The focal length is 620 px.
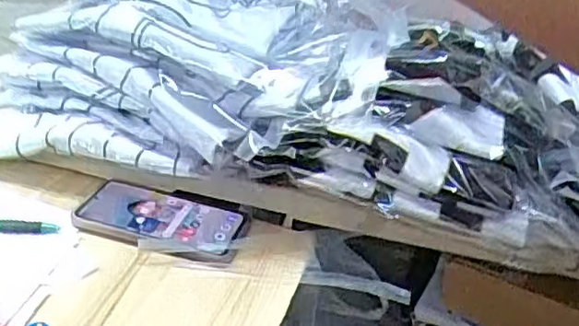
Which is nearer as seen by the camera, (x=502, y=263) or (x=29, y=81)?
(x=502, y=263)

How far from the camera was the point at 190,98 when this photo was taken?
59.6 cm

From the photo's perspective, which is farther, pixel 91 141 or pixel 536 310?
pixel 536 310

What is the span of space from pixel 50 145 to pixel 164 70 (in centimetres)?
14.8

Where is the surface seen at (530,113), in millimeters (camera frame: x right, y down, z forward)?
(221, -45, 569)

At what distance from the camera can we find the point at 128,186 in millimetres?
661

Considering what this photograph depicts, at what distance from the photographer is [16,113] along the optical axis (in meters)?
0.678

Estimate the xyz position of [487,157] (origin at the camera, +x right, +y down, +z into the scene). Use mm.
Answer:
(178, -5, 559)

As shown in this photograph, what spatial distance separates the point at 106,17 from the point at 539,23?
0.443 m

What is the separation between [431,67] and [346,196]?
143mm

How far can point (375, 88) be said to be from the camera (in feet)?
1.811

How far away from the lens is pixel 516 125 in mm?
574

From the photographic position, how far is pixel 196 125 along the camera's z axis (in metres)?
0.572

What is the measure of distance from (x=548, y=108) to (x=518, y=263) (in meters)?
0.146

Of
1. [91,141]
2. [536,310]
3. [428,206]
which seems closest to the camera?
[428,206]

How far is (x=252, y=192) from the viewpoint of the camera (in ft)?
2.032

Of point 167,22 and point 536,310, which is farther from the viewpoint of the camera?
point 536,310

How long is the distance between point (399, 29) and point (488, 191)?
0.641ft

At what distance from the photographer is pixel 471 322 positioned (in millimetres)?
832

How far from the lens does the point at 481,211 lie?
555mm

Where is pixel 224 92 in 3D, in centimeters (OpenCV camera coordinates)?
(-6.2, -6.7, 58.8)

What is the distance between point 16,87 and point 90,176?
12.7 centimetres

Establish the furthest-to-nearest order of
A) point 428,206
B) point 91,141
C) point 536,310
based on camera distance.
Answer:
point 536,310 > point 91,141 > point 428,206
